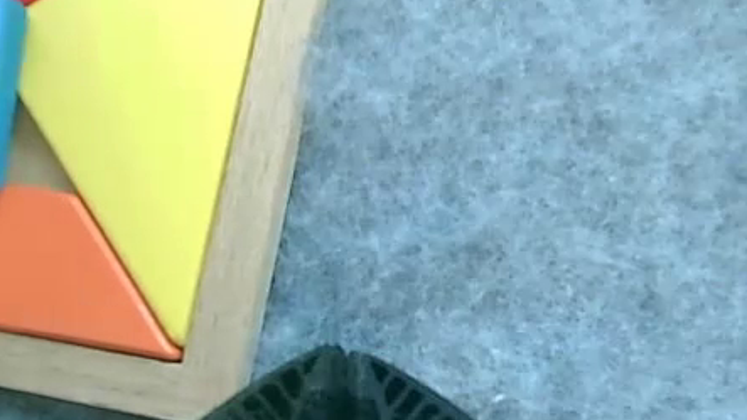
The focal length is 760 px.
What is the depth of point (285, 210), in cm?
13.9
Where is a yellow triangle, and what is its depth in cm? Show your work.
Location: (140, 43)
Edges: (28, 45), (240, 93)
Apparent span = sqrt((240 - 28)**2 + (93 - 45)**2) = 217 px
Actual span ~ 3.9 cm
Distance = focal length * actual span / apparent span = 760 * 3.9 / 217 = 13.7 cm
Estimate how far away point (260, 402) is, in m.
0.103
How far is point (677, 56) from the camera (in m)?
0.140
